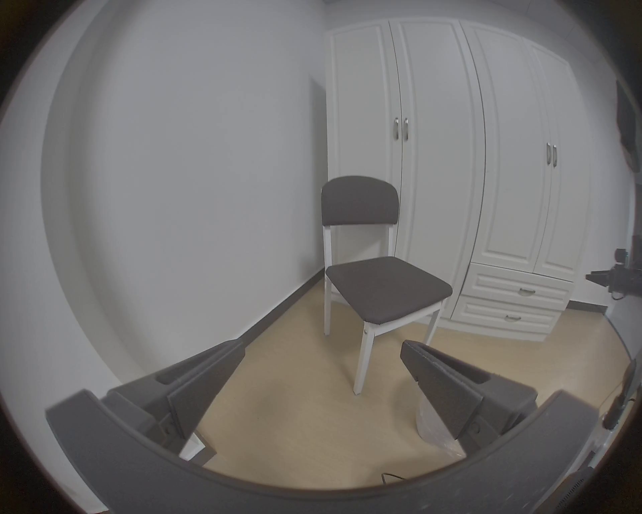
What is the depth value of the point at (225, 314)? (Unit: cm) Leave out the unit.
70.1
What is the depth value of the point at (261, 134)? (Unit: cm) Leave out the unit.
70.9
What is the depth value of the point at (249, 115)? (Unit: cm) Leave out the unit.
61.3
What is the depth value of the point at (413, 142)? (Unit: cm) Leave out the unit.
65.7
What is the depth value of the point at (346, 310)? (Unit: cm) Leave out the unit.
111.9
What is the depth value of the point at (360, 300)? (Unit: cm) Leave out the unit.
49.5
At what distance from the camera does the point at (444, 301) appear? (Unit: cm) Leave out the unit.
55.5
